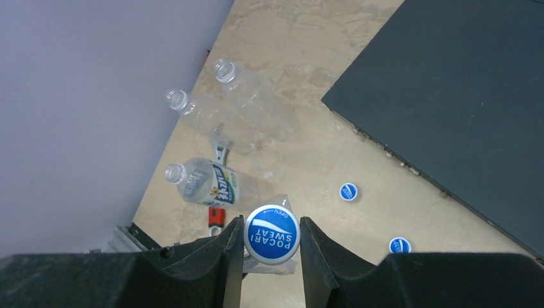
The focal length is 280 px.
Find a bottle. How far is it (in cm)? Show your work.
Location: (214, 122)
Opposite edges: (200, 134), (221, 105)
Span in the image = √((221 − 200)² + (134 − 105)²) = 36 px
True span ≈ 6.2 cm
Depth = focal length × true span ÷ span in the image = 280 × 6.2 ÷ 36 = 48.2 cm
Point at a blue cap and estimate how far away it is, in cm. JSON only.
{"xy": [399, 245], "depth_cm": 39.3}
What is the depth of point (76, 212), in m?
0.62
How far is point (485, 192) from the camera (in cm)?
33.8
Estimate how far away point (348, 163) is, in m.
0.48
